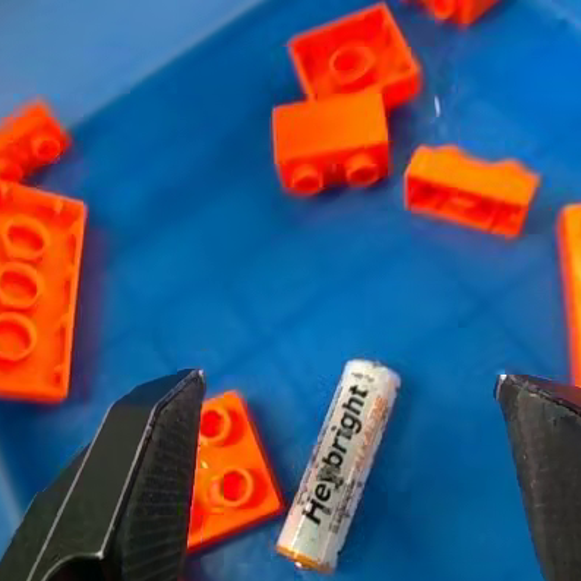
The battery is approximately 1.3 cm in width.
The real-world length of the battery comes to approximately 5.0 cm.
